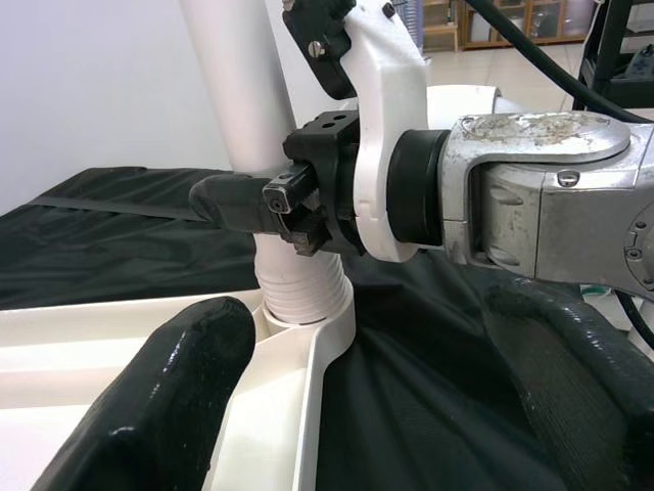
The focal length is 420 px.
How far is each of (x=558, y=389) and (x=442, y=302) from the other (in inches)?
8.05

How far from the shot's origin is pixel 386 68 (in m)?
0.14

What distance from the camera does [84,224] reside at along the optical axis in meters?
0.44

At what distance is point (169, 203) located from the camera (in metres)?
0.45

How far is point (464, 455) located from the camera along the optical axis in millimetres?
194

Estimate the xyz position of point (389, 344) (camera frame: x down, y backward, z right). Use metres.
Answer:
(0.060, -0.254, 0.037)

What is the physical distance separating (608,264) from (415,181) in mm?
66

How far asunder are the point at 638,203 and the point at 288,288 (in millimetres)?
164

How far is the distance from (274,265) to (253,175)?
0.05 m

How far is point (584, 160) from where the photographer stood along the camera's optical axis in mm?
125

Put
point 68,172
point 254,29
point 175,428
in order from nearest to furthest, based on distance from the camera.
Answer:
point 175,428 < point 254,29 < point 68,172

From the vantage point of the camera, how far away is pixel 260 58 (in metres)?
0.19

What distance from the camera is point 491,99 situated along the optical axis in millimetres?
1042

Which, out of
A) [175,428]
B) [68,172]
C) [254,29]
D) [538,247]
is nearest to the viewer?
[175,428]

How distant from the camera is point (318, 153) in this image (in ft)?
0.53

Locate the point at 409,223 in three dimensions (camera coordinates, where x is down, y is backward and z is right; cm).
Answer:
(-0.8, -15.5, 3.0)

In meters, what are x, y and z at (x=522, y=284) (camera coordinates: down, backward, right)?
(0.008, -0.089, 0.042)

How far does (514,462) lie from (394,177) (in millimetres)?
142

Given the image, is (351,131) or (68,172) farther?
(68,172)

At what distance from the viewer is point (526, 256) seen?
0.460 feet

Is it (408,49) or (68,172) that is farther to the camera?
(68,172)

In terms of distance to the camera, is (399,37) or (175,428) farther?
(399,37)

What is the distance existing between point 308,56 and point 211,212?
0.313 feet
